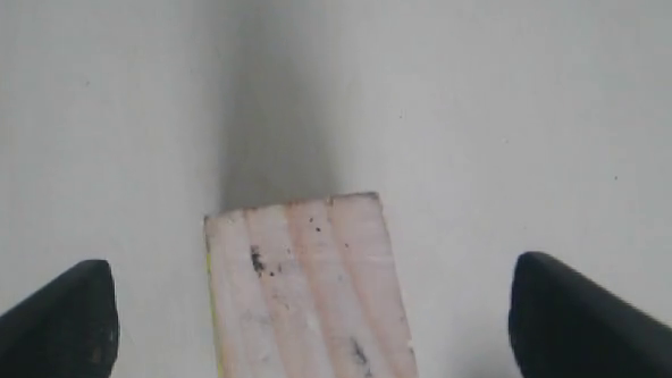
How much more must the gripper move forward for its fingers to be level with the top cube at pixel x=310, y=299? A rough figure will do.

0.02 m

